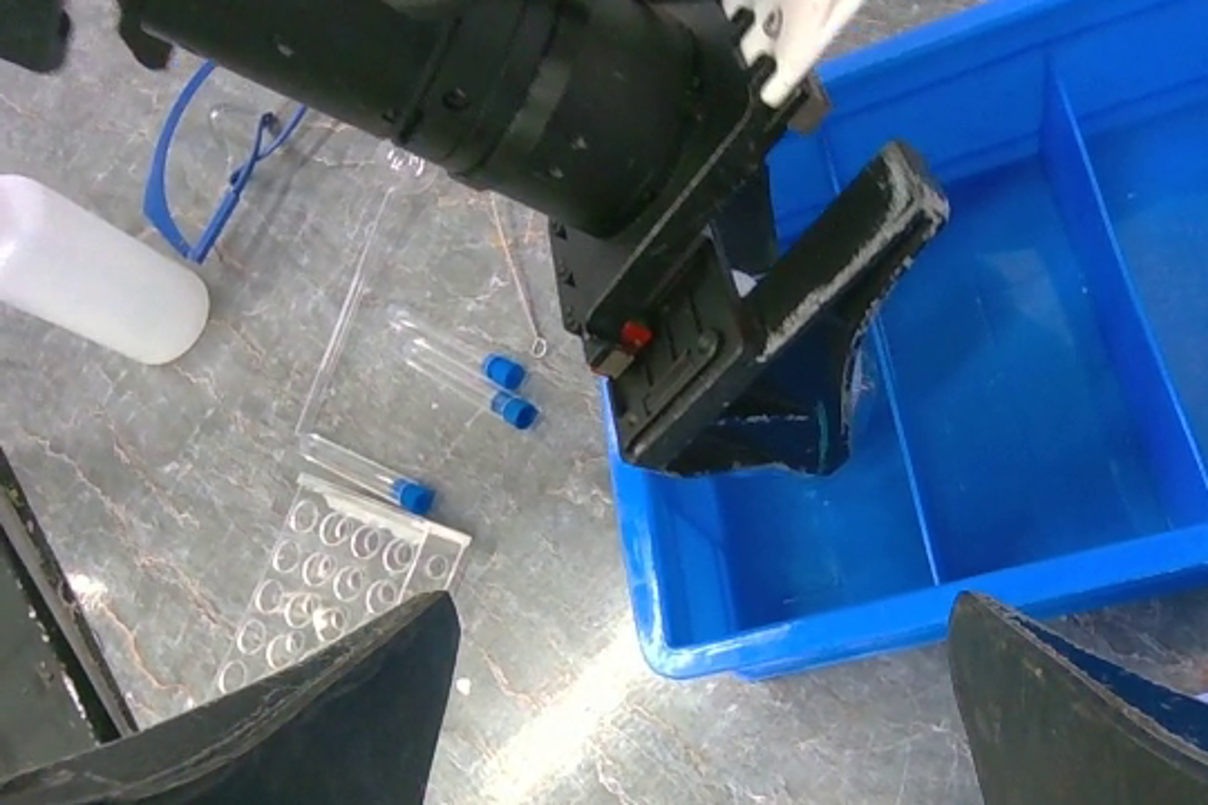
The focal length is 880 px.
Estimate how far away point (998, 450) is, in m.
0.332
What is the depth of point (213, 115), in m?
0.533
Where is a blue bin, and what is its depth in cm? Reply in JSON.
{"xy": [1146, 379], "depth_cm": 28.5}
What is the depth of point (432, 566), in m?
0.398
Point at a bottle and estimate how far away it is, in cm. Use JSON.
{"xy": [86, 278], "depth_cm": 42.8}
